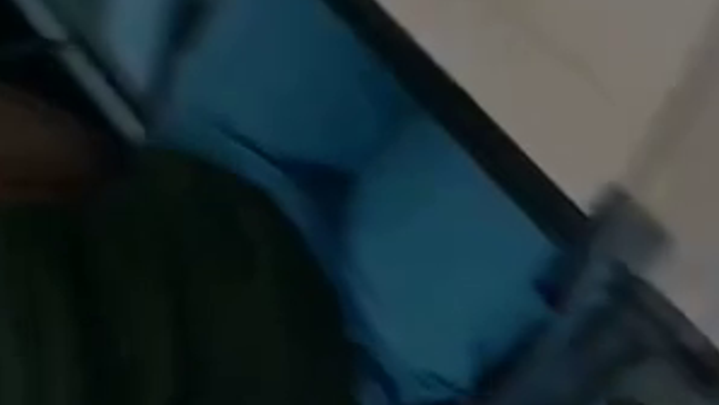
(1) Tell me the distance from the viewpoint to the surface at (266, 198). (Unit: cm) A rough figure will do. Answer in JSON.
Solution: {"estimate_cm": 72}
(2) Tell me the distance from the viewpoint to the surface at (515, 78). (Unit: cm) A rough figure will do. Answer in JSON.
Solution: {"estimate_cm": 26}
(3) Tell me the distance from the viewpoint to the surface at (573, 259). (Unit: cm) A rough figure will do. Answer in JSON.
Solution: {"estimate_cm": 26}
